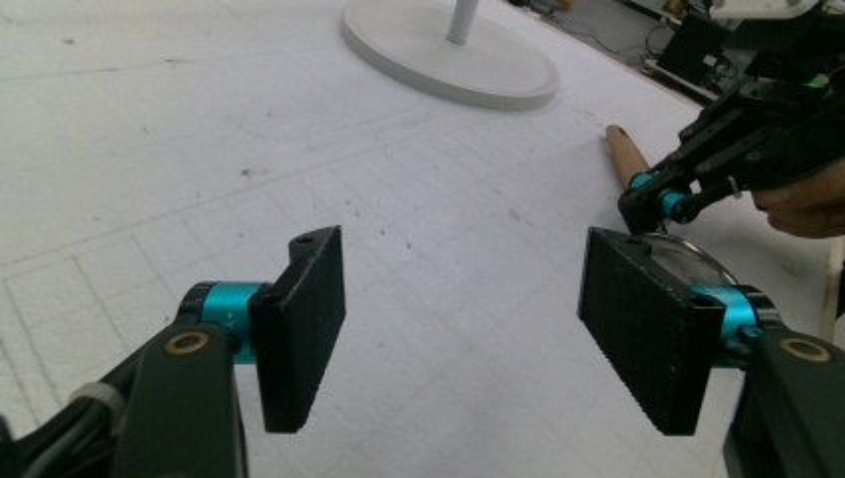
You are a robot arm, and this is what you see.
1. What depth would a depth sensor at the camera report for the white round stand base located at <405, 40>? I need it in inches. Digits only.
14.5
